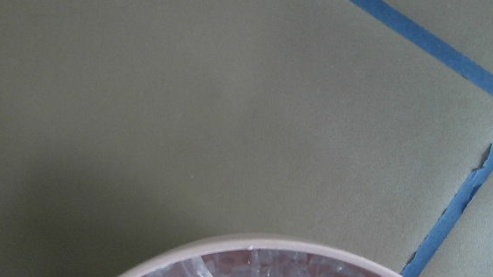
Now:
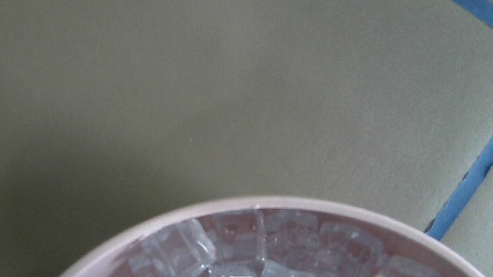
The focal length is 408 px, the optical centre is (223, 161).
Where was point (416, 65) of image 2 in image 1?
[398, 111]
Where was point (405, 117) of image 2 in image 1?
[389, 158]
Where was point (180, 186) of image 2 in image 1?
[182, 218]
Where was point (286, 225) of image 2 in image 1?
[278, 258]
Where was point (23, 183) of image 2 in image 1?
[37, 214]
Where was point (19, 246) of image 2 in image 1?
[31, 272]
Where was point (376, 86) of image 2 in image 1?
[362, 129]
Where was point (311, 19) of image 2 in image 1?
[303, 69]
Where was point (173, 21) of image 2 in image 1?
[178, 69]
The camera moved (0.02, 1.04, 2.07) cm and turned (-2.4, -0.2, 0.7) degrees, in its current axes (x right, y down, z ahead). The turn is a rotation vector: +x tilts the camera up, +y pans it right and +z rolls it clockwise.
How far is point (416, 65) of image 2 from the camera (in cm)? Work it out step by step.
In image 1: (398, 111)
Lens distortion: small
Corrected for the turn = (398, 111) rotated by (2.4, 0.2, -0.7) degrees = (400, 91)
Shift in y = 91 − 65 = 26 px
Pixels from centre = 91 − 161 = -70 px
Depth = (focal length × move down − pixels from centre × move ahead) ÷ shift = (408 × 1.04 − (-70) × 2.07) ÷ 26 = (424.32 − (-144.9)) ÷ 26 = 569.22 ÷ 26 = 21.9 cm
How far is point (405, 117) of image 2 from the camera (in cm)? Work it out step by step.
In image 1: (389, 158)
Lens distortion: small
Corrected for the turn = (389, 158) rotated by (2.4, 0.2, -0.7) degrees = (391, 139)
Shift in y = 139 − 117 = 22 px
Pixels from centre = 139 − 161 = -22 px
Depth = (focal length × move down − pixels from centre × move ahead) ÷ shift = (408 × 1.04 − (-22) × 2.07) ÷ 22 = (424.32 − (-45.54)) ÷ 22 = 469.86 ÷ 22 = 21.4 cm
